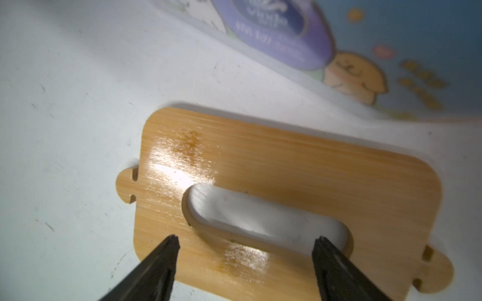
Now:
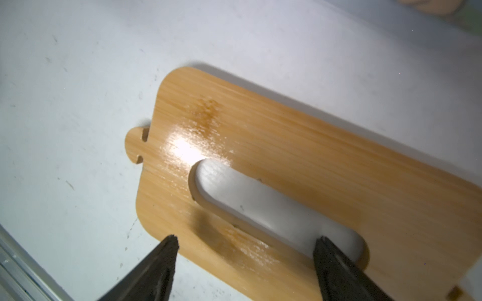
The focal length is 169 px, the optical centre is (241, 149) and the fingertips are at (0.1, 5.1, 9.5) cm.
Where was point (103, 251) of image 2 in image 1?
[84, 293]
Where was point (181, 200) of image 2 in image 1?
[177, 228]
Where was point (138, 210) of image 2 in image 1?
[136, 248]
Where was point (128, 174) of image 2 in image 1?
[114, 214]
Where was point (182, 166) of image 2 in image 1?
[174, 196]
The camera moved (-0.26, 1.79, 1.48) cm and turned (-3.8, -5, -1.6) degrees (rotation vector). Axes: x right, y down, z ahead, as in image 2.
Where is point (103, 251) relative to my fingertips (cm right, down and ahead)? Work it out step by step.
Same point in image 1: (84, 293)
Lens distortion: small, but non-square pixels can throw off triangulation
Depth by eye ~ 14.9 cm
Right of the camera ~ -12.2 cm
Down from the camera ~ 8.4 cm
Offset = (right, down, depth) - fingertips = (-12.2, 8.4, 14.9) - (0.1, 5.1, 9.5) = (-12.3, 3.3, 5.4) cm
Between the fingers? no
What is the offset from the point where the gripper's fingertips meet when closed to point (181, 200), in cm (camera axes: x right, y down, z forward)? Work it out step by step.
Same point in image 1: (177, 228)
Lens distortion: small, but non-square pixels can throw off triangulation
Depth by eye ~ 10.5 cm
Right of the camera ~ -3.8 cm
Down from the camera ~ 2.9 cm
Offset = (right, down, depth) - fingertips = (-3.8, 2.9, 10.5) - (0.1, 5.1, 9.5) = (-3.9, -2.2, 1.0) cm
Between the fingers? no
